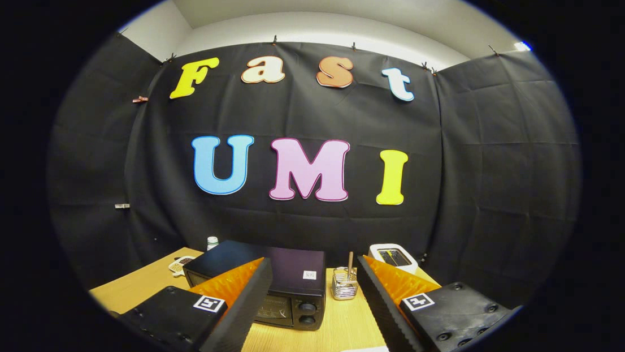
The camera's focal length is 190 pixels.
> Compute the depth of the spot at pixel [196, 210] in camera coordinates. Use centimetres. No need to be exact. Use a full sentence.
Relative to the camera, the spot at pixel [196, 210] sits at a depth of 78 cm.
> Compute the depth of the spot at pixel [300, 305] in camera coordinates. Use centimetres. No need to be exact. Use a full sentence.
Relative to the camera, the spot at pixel [300, 305] sits at a depth of 27 cm.
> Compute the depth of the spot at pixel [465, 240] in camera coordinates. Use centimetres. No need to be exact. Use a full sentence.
Relative to the camera, the spot at pixel [465, 240] sits at a depth of 70 cm.
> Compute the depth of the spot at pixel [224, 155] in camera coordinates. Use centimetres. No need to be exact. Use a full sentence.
Relative to the camera, the spot at pixel [224, 155] sits at a depth of 81 cm.
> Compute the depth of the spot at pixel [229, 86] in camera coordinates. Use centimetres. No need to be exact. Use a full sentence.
Relative to the camera, the spot at pixel [229, 86] sits at a depth of 81 cm.
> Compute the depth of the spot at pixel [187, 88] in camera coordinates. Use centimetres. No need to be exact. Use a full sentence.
Relative to the camera, the spot at pixel [187, 88] sits at a depth of 78 cm.
